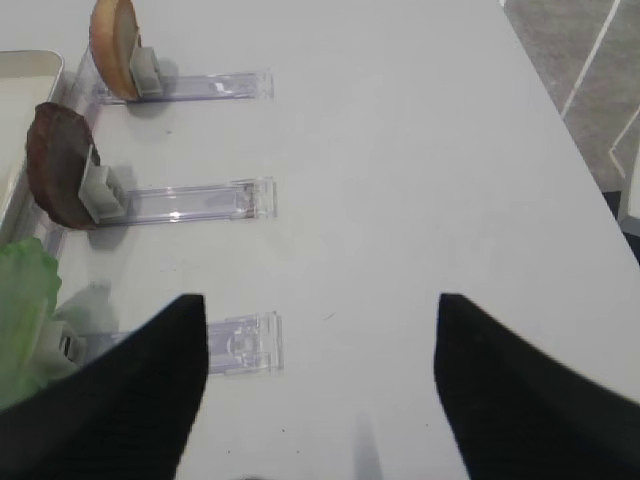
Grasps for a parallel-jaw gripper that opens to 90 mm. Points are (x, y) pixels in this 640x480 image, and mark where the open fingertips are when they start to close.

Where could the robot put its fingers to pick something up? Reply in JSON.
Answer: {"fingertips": [[9, 171], [105, 133]]}

